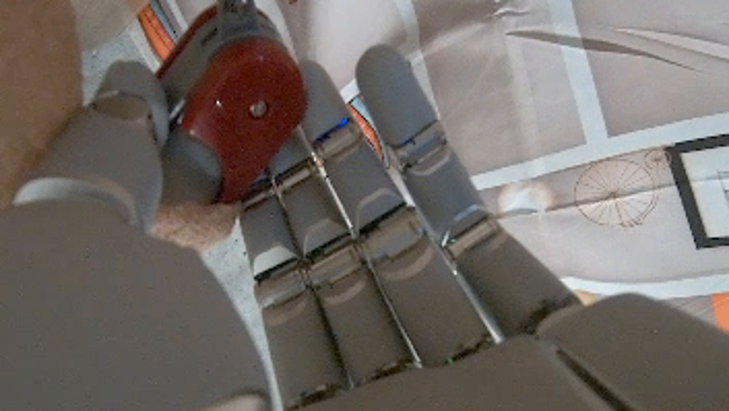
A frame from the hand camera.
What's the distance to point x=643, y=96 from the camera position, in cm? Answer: 43.6
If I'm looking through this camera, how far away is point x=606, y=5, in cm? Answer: 42.2
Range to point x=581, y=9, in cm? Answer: 43.5
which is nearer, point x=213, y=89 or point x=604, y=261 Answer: point x=213, y=89
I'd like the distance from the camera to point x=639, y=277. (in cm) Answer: 49.1
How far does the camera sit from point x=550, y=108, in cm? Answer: 47.9
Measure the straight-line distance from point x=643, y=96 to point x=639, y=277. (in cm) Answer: 16.8
